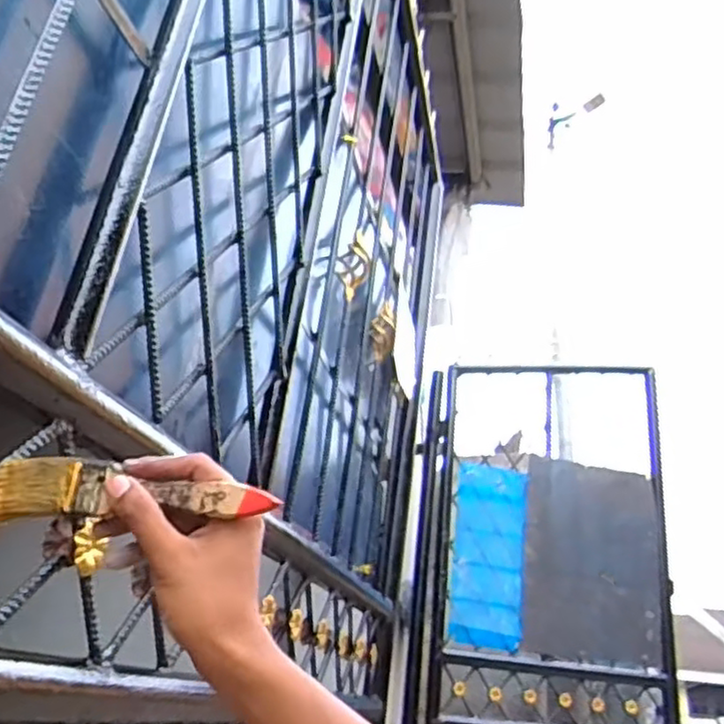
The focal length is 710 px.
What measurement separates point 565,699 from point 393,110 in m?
1.904

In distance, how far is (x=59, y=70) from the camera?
1.922 feet

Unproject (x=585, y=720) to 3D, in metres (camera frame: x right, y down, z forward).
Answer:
(0.725, 1.160, 2.283)

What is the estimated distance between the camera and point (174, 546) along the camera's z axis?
399 mm

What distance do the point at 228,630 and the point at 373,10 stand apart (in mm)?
1281

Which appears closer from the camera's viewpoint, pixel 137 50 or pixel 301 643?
pixel 137 50

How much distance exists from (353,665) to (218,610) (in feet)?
3.150

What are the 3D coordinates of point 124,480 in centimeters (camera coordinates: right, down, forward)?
(-14.0, 7.0, 41.6)

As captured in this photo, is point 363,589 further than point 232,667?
Yes

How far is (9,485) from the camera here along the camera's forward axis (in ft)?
1.396

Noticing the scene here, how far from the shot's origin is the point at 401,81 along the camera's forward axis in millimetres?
1616

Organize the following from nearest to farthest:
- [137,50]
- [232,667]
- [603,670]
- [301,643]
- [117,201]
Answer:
[232,667], [117,201], [137,50], [301,643], [603,670]

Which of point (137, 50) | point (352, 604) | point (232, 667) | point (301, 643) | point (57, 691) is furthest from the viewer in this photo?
point (352, 604)

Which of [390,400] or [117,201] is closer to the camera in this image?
[117,201]

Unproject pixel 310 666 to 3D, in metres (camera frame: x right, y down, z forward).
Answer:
(-0.077, 0.452, 1.046)

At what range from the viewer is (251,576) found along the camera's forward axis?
1.364 ft

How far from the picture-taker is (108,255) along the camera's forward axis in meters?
0.538

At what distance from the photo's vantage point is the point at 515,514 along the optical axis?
2.448 m

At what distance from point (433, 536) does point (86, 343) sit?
2036mm

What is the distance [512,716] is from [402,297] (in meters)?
1.479

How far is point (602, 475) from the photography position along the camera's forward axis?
2.647 meters

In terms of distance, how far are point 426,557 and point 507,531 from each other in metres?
0.296

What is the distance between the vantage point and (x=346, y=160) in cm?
121.5
